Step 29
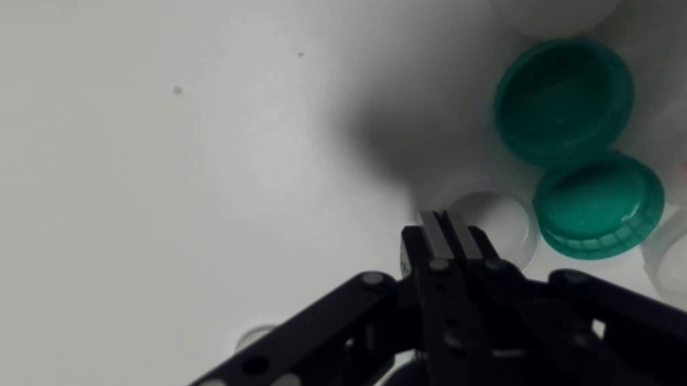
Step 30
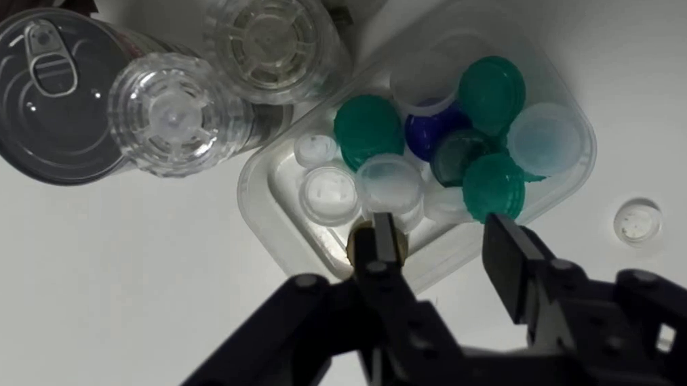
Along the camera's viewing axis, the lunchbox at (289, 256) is 31.5 cm out.
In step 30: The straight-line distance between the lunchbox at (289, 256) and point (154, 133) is 15.6 cm.
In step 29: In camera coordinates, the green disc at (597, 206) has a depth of 16.0 cm.
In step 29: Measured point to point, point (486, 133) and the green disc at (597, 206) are 4.6 cm apart.
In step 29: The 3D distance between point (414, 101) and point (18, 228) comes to 17.3 cm.
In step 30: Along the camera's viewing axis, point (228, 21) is 16.9 cm out.
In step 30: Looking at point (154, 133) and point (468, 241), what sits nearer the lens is point (154, 133).
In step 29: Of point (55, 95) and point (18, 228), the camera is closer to point (55, 95).
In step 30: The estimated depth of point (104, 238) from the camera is 32.7 cm.
